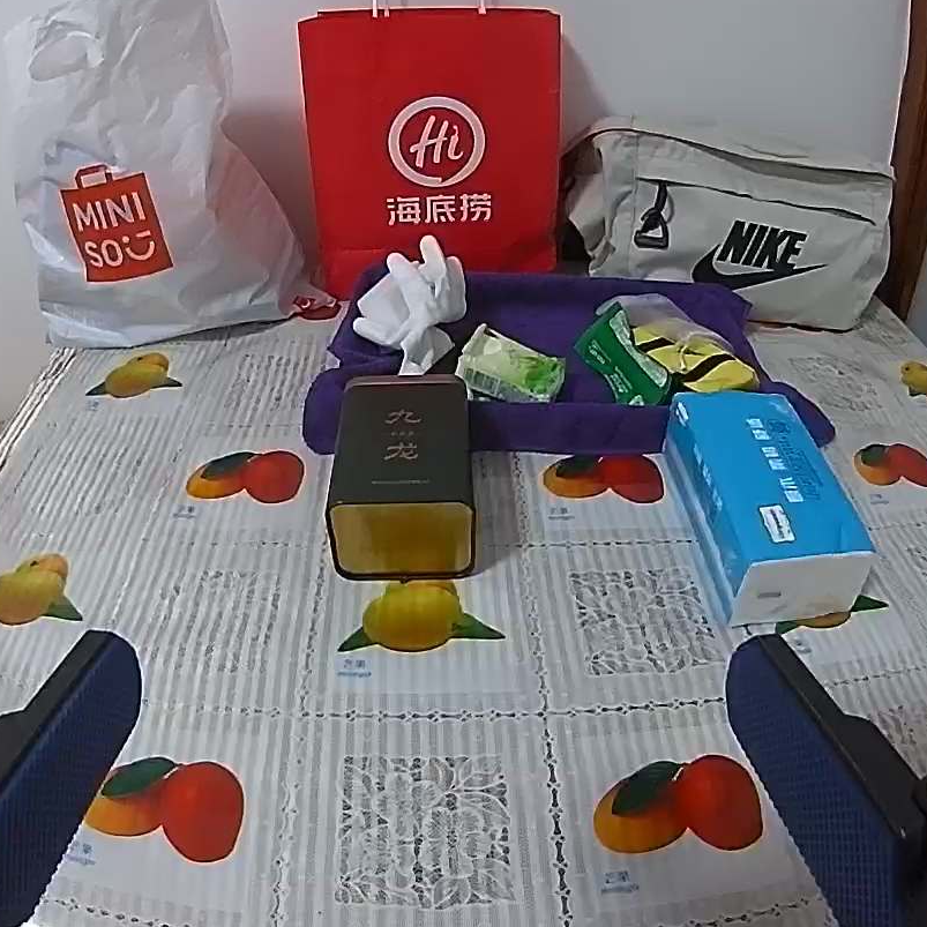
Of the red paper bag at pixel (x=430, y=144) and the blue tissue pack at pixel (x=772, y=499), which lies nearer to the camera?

The blue tissue pack.

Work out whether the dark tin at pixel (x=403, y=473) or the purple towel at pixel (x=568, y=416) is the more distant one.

The purple towel.

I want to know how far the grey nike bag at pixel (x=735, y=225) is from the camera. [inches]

~23.6 in.

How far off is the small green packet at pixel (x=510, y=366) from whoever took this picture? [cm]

~50.7 cm.

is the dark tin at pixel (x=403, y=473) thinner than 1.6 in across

No.

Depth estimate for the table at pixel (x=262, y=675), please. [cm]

~34.8 cm.

